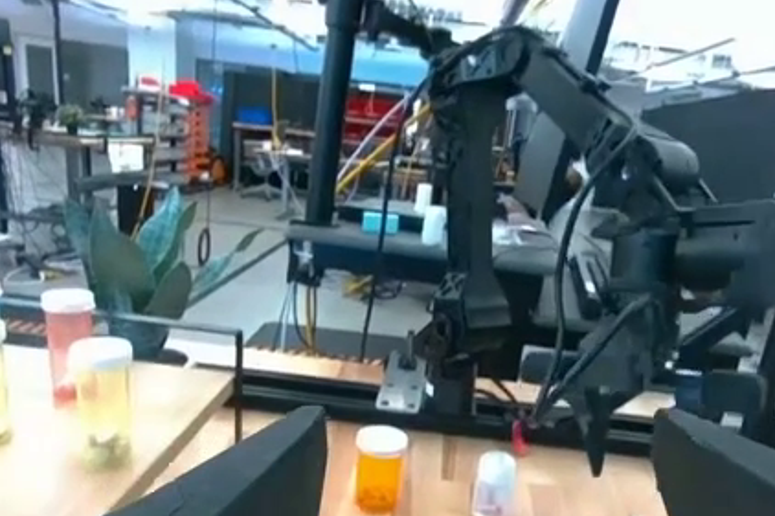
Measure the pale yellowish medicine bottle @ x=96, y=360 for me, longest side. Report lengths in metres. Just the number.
0.064
